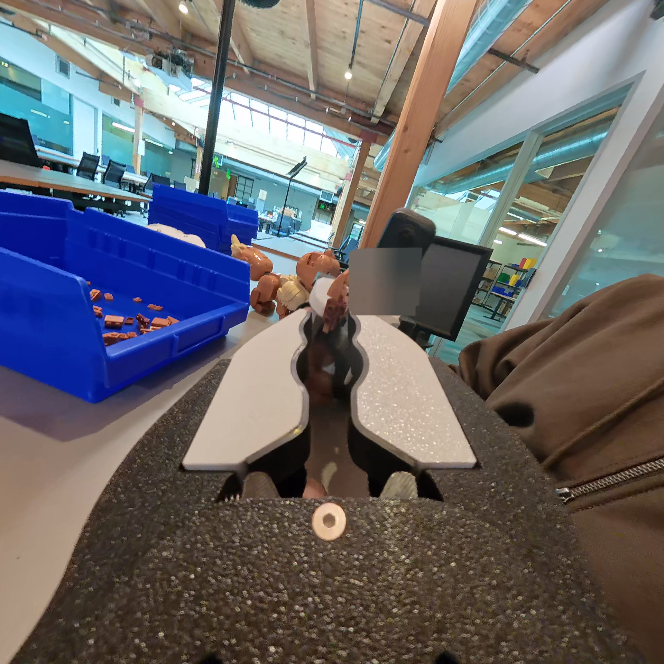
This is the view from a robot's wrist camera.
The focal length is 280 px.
Seen from the camera, the spot at pixel (289,496) lies at a depth of 19.1 cm.
The direct distance between the spot at pixel (502,423) and the spot at pixel (154,285) works out to 43.9 cm.
Given the spot at pixel (447,275) and the spot at pixel (154,285), the farther one from the lens is the spot at pixel (447,275).
